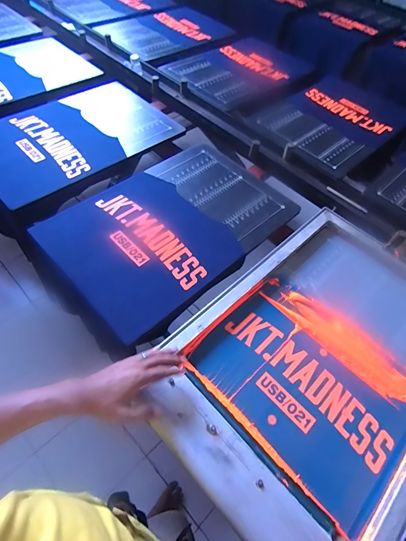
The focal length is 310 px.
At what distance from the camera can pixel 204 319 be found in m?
0.622

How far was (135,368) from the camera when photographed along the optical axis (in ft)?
1.571

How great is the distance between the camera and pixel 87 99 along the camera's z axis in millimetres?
1093

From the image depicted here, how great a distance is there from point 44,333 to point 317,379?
1327 mm

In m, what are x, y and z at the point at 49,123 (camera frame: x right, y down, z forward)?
(-0.482, -0.464, 0.972)

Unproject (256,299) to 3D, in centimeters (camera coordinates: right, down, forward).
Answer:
(11.9, 6.4, 68.5)

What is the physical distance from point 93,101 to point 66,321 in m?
0.987

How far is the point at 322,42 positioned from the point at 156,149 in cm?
140.6

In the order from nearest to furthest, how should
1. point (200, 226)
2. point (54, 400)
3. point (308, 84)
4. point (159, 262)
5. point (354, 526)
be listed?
1. point (54, 400)
2. point (354, 526)
3. point (159, 262)
4. point (200, 226)
5. point (308, 84)

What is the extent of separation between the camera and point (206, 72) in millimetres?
1265

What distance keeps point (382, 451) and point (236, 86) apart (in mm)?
1280

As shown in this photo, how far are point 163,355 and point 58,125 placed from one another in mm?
841

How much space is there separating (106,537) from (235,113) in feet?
3.883

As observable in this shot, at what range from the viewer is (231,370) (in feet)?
1.954

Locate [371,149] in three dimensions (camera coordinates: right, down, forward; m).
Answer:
(0.567, -0.410, 1.041)

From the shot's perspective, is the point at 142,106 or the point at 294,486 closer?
the point at 294,486

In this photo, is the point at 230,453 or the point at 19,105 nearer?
the point at 230,453

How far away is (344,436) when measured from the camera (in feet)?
1.775

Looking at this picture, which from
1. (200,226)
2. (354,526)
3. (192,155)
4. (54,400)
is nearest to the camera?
(54,400)

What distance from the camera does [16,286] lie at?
158.6 cm

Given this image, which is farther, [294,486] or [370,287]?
[370,287]

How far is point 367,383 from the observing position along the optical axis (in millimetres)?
596

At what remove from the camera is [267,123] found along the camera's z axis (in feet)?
3.609
